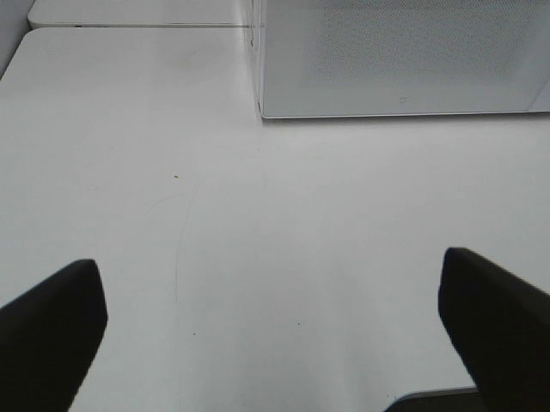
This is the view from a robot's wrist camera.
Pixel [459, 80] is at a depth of 0.52 metres.
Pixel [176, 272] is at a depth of 0.40 metres.
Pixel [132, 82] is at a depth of 0.59 metres.
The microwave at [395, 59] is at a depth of 0.48 metres.
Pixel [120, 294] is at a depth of 0.38 metres.
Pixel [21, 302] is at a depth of 0.09 metres.
